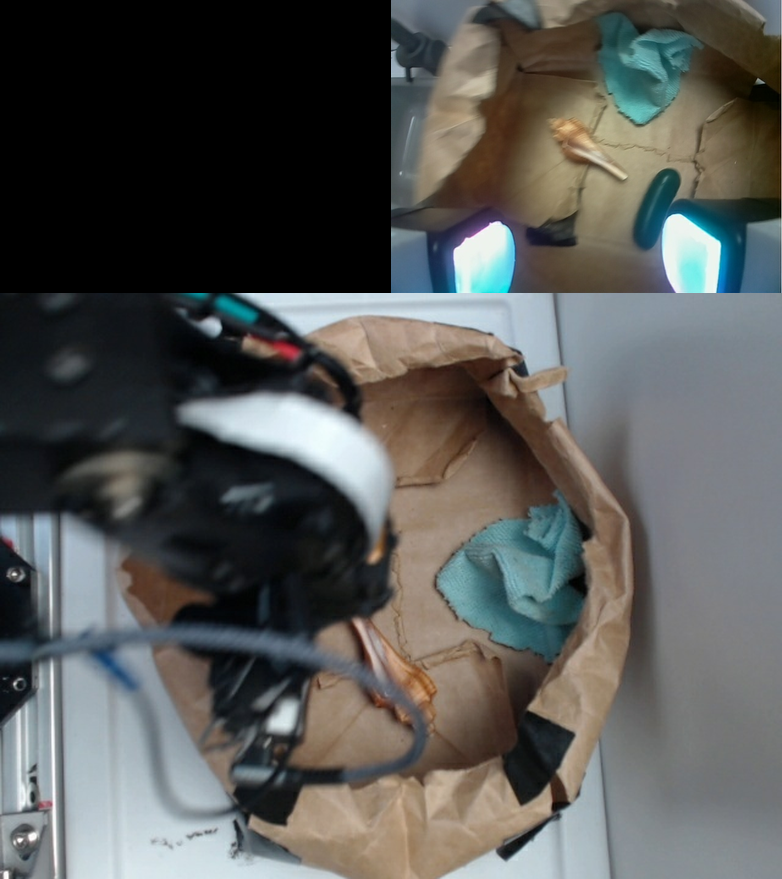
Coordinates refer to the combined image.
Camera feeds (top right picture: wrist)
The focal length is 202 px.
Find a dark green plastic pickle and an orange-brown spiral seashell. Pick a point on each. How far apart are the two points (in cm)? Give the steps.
Dark green plastic pickle: pixel (655, 208), depth ≈ 17.3 cm
Orange-brown spiral seashell: pixel (581, 146), depth ≈ 18.0 cm
Gap in the image plane ≈ 8.3 cm
Depth gap = 18.0 - 17.3 = 0.7 cm
Distance = sqrt(gap in the image plane^2 + depth gap^2) = sqrt(8.3^2 + 0.7^2) = 8.3 cm
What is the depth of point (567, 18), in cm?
12.5
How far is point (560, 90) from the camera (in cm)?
21.2
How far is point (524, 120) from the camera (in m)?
0.214
